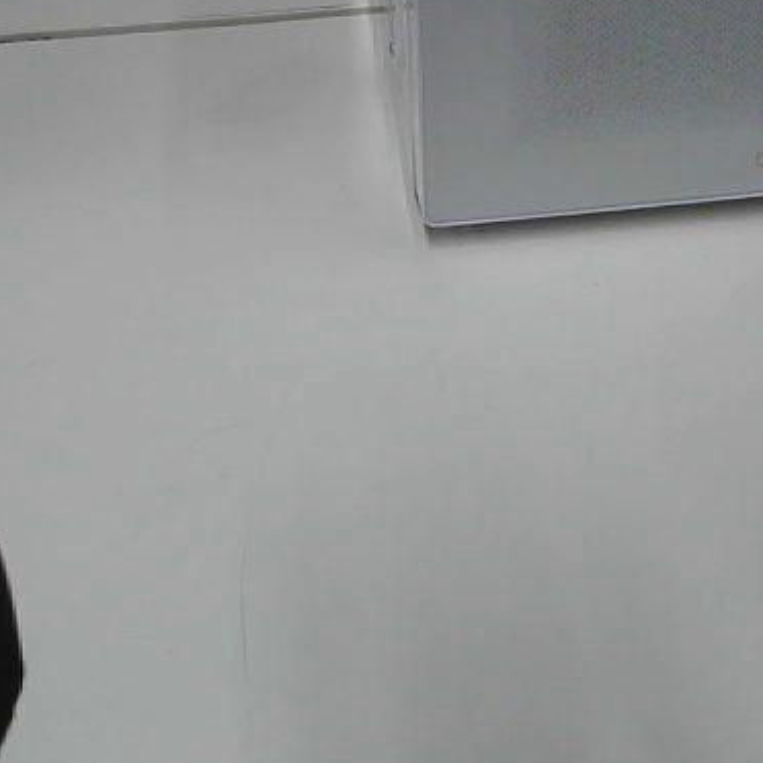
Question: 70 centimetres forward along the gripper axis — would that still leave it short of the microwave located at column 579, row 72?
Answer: No

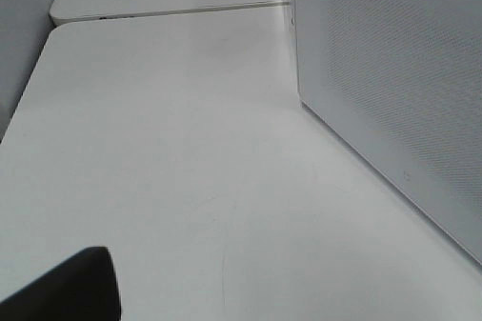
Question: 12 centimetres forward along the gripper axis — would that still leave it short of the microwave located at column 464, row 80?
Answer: Yes

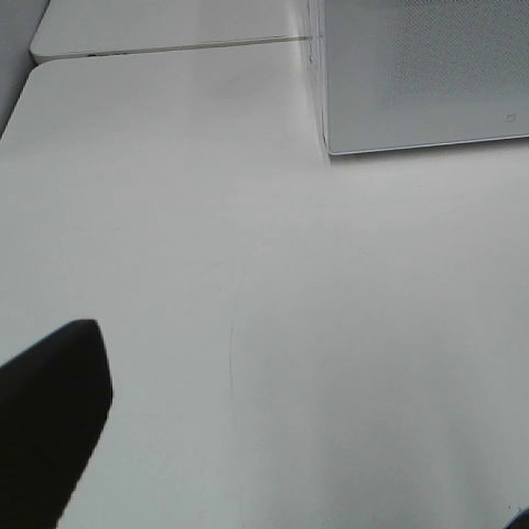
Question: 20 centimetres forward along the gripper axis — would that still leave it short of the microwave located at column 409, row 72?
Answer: Yes

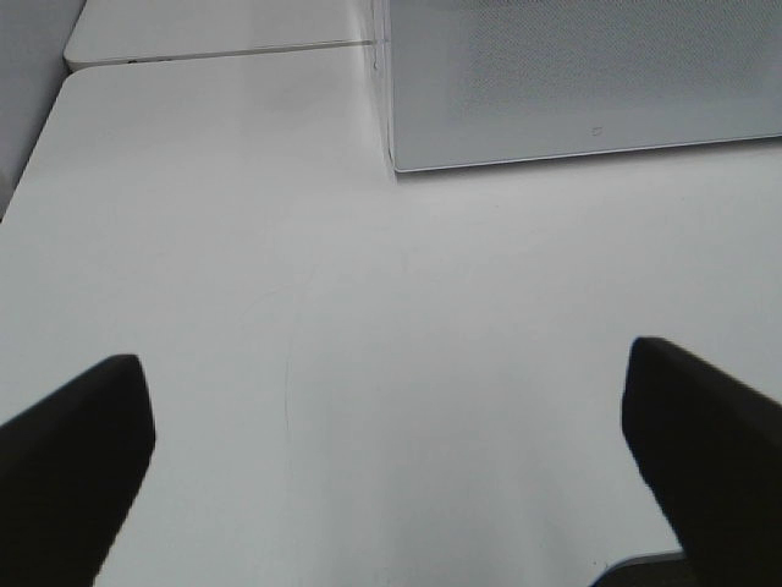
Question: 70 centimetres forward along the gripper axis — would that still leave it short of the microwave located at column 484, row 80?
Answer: No

